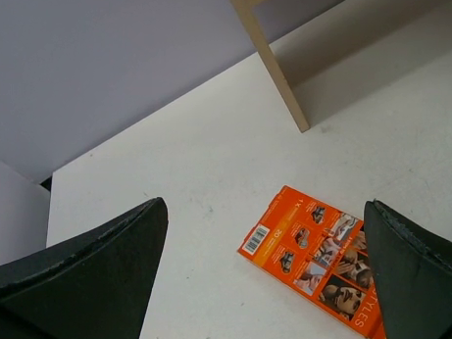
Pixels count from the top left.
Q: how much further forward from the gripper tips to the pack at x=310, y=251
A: About 0.104 m, forward only.
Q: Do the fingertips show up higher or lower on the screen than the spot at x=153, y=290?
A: In the image, the fingertips appear higher than the spot at x=153, y=290.
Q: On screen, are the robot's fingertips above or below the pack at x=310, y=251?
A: The robot's fingertips appear above the pack at x=310, y=251 in the image.
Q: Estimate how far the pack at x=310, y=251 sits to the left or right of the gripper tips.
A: Probably 0.036 m right.
